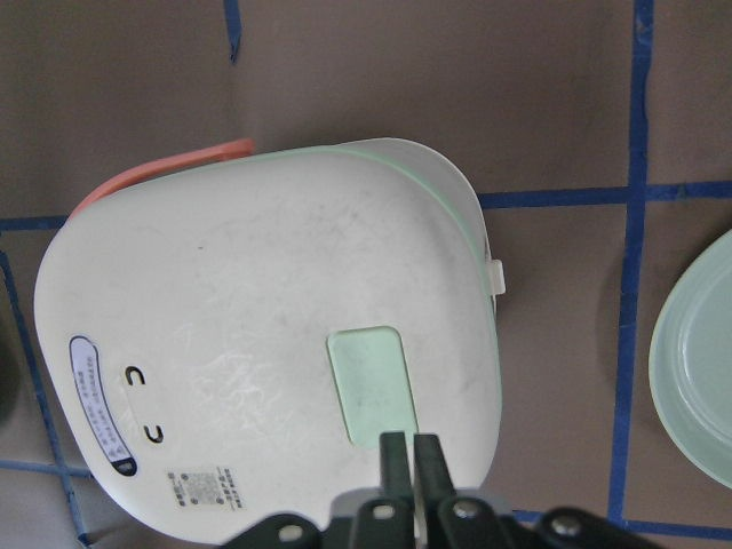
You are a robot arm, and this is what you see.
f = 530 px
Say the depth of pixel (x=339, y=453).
roughly 194 millimetres

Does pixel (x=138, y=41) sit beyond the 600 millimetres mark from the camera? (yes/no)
no

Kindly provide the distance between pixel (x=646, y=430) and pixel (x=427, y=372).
roughly 253 millimetres

